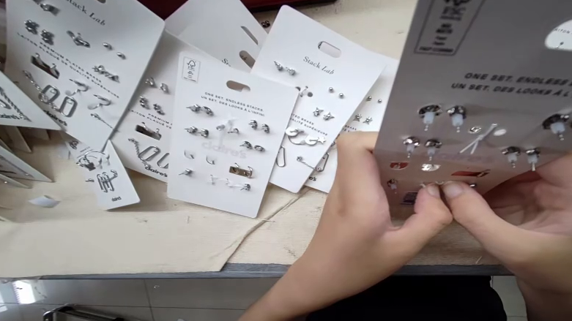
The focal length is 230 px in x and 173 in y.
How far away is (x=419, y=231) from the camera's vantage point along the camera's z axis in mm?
96

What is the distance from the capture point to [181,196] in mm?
208

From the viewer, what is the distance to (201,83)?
0.578 ft

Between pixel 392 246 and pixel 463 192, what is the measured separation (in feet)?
0.172

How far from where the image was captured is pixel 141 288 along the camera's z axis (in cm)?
124.7

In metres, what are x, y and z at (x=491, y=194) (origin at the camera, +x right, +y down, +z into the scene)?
(0.127, 0.025, 0.116)

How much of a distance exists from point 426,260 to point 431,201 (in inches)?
4.04

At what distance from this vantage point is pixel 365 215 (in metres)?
0.094

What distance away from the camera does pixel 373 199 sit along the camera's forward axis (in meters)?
0.094

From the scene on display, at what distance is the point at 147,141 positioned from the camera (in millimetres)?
210

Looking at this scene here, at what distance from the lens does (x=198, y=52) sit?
0.173m

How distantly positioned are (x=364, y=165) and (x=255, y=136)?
101 millimetres

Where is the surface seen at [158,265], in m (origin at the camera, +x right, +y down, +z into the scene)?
(-0.119, 0.133, 0.235)

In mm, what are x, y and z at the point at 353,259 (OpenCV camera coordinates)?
(31, 63, 100)

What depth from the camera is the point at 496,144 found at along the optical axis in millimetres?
73
